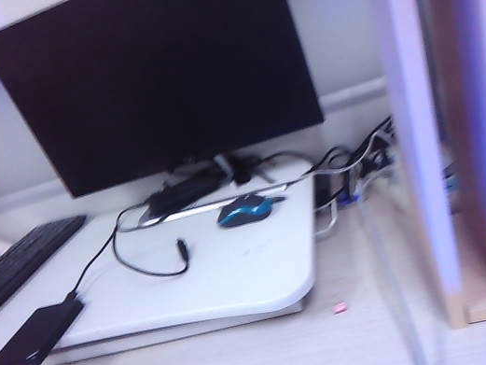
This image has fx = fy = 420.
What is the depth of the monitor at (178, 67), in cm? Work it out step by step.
True size ≈ 53.7 cm
Endpoints: (21, 114), (296, 32)
Size in the image = √((296 − 21)² + (114 − 32)²) = 287 px
Depth = focal length × true size ÷ size in the image = 420 × 53.7 ÷ 287 = 78.6 cm
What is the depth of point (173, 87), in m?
0.766
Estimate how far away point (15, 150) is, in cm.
95.5
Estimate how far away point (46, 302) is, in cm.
68.4
